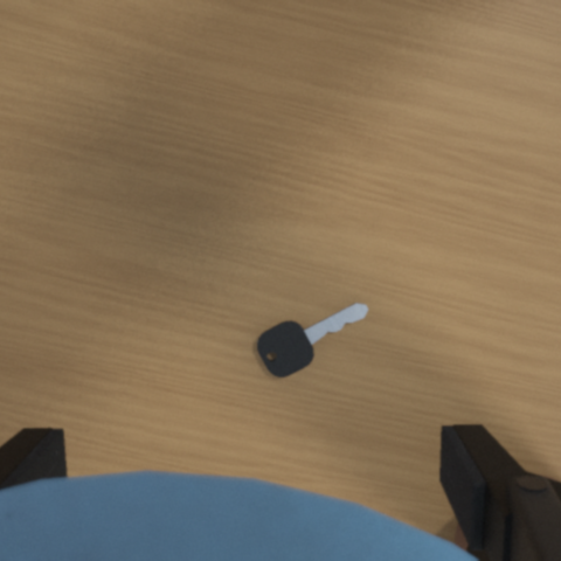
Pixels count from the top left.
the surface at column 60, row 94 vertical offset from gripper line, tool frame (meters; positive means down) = -0.085
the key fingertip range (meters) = 0.119
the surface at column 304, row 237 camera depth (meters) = 0.247
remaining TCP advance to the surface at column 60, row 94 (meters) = 0.117
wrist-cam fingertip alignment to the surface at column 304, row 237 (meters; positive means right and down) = (0.012, -0.032)
